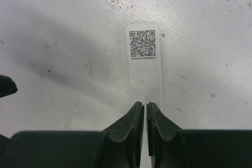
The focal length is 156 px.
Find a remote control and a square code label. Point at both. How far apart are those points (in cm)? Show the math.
Remote control: at (144, 72), depth ≈ 16.3 cm
Square code label: at (142, 42), depth ≈ 15.5 cm
Offset across the image ≈ 2.9 cm
Depth offset = 16.3 - 15.5 = 0.8 cm
Distance = √(offset across the image² + depth offset²) = √(2.9² + 0.8²) = 3.0 cm
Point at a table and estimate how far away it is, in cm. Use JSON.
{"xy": [229, 53], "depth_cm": 17.7}
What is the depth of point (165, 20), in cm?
16.9
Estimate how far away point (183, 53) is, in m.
0.178
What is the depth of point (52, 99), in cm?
19.6
